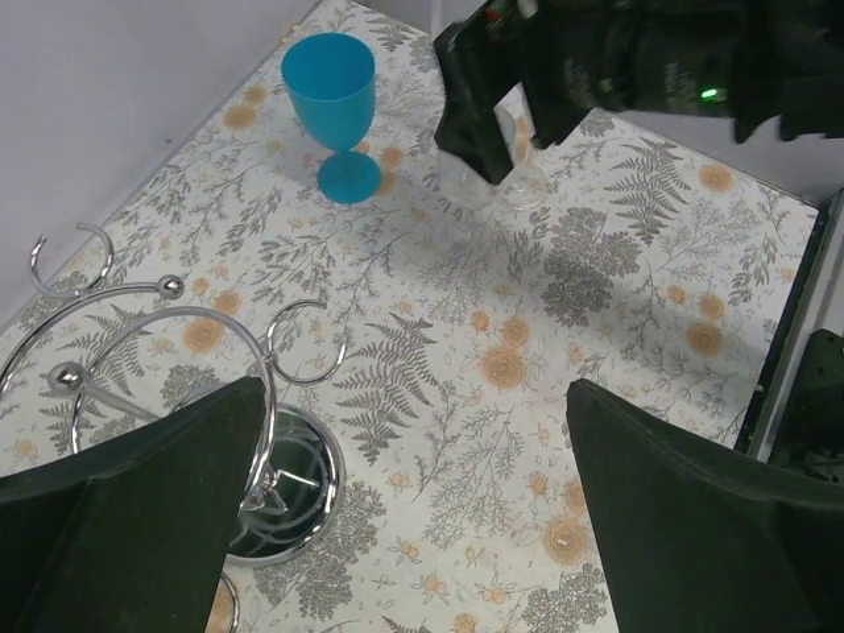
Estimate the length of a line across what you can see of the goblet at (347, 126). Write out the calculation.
Physical span ~ 18.0 cm
Opposite edges: (317, 35), (371, 195)
Span in the image = sqrt((371 - 317)**2 + (195 - 35)**2) = 169 px
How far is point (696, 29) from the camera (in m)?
0.228
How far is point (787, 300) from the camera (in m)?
0.565
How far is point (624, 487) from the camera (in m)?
0.108
